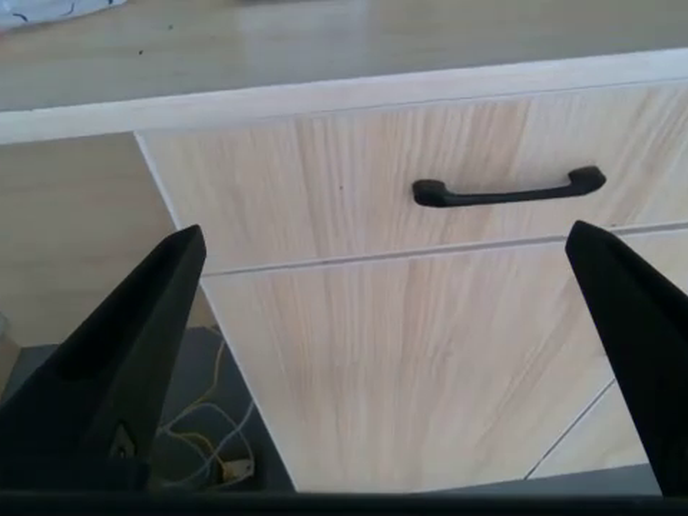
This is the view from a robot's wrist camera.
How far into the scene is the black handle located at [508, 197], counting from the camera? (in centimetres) 31.1 cm
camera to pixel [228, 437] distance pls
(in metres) 1.123 m
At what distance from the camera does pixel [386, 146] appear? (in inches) 10.8 in
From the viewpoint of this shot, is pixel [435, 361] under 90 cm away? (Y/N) Y
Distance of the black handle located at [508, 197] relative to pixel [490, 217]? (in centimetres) 3.0 cm
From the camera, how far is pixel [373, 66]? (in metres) 0.278 m
